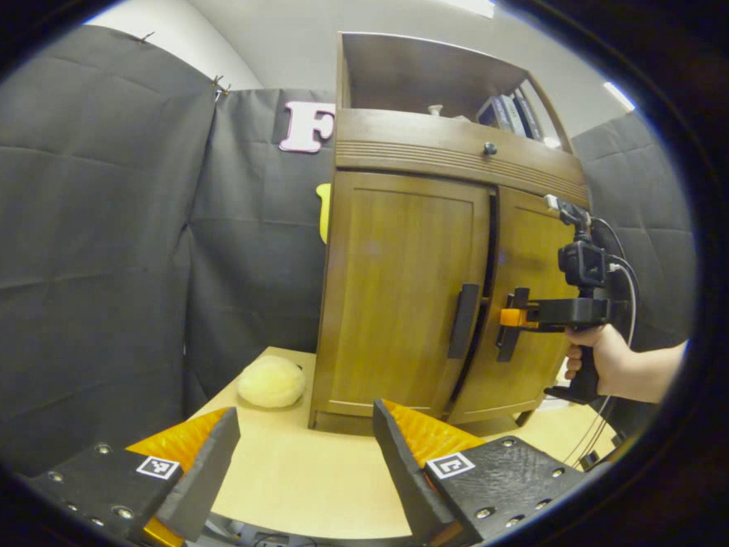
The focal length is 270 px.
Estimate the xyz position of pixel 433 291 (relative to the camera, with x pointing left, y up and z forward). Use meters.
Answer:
(-0.127, -0.037, 0.470)

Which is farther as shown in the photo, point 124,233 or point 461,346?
point 124,233

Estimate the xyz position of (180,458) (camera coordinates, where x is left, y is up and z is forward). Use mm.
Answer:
(70, -91, 63)

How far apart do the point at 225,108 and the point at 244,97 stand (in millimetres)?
131

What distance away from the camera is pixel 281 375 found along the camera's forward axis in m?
0.599

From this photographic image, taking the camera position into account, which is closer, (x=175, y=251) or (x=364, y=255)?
(x=364, y=255)

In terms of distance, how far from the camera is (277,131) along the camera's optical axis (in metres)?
1.014

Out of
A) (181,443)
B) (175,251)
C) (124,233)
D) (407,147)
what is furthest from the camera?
(175,251)

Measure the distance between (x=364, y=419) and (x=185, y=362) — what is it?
858mm

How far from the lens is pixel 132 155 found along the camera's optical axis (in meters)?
0.540

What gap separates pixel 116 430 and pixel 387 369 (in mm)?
943

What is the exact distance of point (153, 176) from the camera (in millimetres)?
649

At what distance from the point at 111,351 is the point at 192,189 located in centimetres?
80.0

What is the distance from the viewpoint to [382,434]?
0.118 meters

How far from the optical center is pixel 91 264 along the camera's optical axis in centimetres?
44.2

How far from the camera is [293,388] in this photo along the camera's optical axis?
612 mm

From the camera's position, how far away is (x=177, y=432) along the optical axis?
3.21 inches

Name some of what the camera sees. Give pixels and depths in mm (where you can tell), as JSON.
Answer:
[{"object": "black upright handle", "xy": [465, 320], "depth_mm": 451}, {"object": "small knob", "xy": [489, 149], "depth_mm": 426}, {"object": "brown wooden shoe cabinet", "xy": [403, 290], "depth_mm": 467}, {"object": "pale yellow fluffy ball", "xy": [272, 380], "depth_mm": 581}, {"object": "table", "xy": [288, 479]}]
